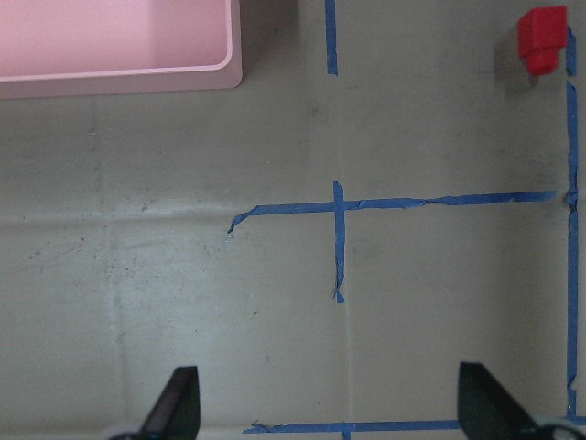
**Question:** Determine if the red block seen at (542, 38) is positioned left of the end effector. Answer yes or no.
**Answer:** no

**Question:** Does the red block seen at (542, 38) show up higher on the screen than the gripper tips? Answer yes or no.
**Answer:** Yes.

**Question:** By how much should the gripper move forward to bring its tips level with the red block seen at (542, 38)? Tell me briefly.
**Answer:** The red block seen at (542, 38): 258 millimetres.

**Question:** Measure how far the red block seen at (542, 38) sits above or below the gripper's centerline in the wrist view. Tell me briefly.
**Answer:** Should be 200 millimetres up.

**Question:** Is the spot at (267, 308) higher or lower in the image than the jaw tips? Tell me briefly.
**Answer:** The spot at (267, 308) is higher in the image.

